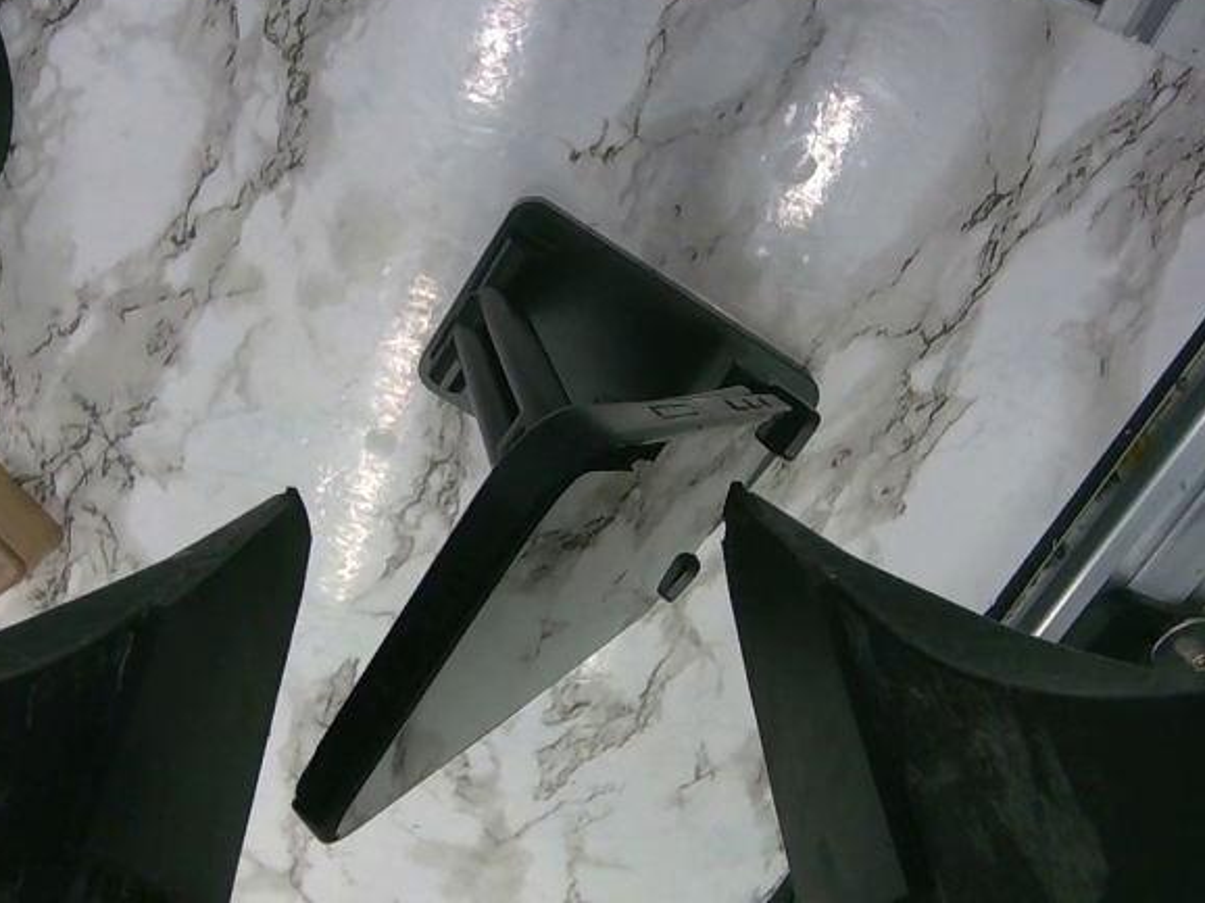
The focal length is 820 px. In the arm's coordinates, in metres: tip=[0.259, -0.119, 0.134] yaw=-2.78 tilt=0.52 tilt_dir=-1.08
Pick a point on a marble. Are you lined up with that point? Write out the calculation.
Marble: pixel (288, 109)
Where the gripper would land: (514, 515)
Error right in the picture: about -0.079 m
Error up in the picture: about 0.069 m
Picture right, in the arm's axes = (cos(yaw), sin(yaw)) = (cos(-2.78), sin(-2.78)) = (-0.935, -0.354)
Picture up, in the arm's axes = (-sin(yaw), cos(yaw)) = (0.354, -0.935)
Move = error right * picture right + error up * picture up = -0.079 * (-0.935, -0.354) + 0.069 * (0.354, -0.935) = (0.098, -0.037) m
Target = tip + move = (0.259, -0.119) + (0.098, -0.037) = (0.357, -0.156) m
Distance to move = sqrt(0.098^2 + (-0.037)^2) = 0.105 m
Lined up (within 0.02 m)? 0.105 >= 0.02, so no
